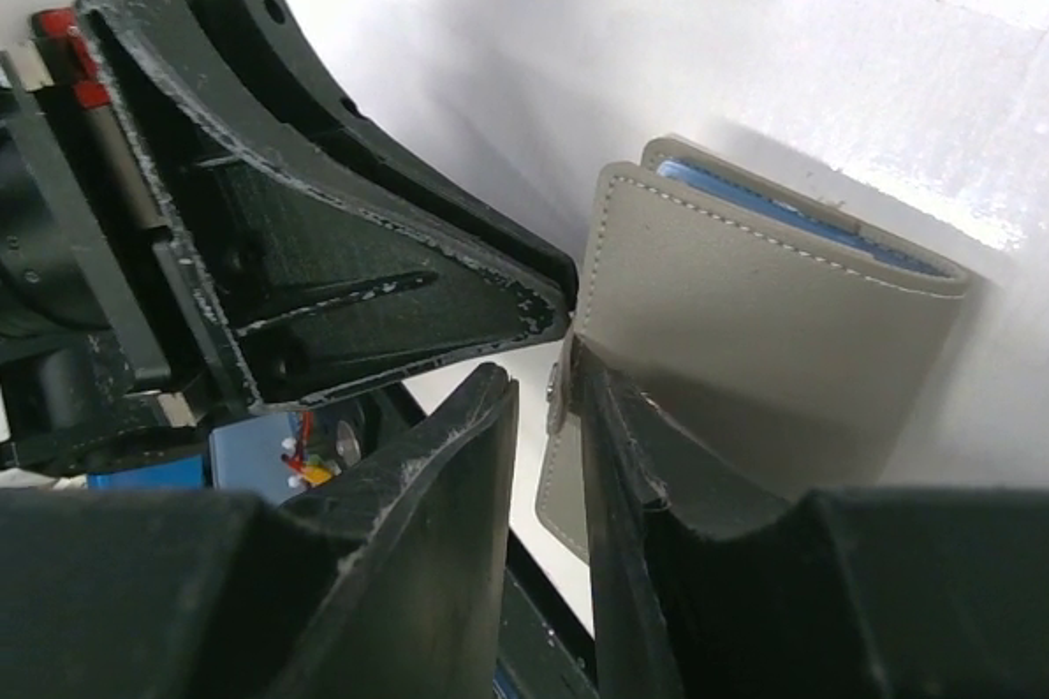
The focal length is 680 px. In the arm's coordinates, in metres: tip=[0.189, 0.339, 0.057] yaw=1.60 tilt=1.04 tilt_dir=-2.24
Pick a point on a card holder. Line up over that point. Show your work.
Card holder: pixel (775, 317)
Spot straight below the gripper: (689, 344)
Gap right in the image: about 0.042 m
Gap up in the image: about 0.022 m
Image right, in the arm's axes = (cos(yaw), sin(yaw)) = (cos(1.60), sin(1.60)) = (-0.029, 1.000)
Image up, in the arm's axes = (-sin(yaw), cos(yaw)) = (-1.000, -0.029)
Move = gap right * image right + gap up * image up = 0.042 * (-0.029, 1.000) + 0.022 * (-1.000, -0.029) = (-0.023, 0.041) m
New position = tip + move = (0.189, 0.339) + (-0.023, 0.041) = (0.166, 0.380) m
Distance to move = sqrt((-0.023)^2 + 0.041^2) = 0.047 m
Lined up to begin with (within 0.02 m)? 0.047 >= 0.02, so no
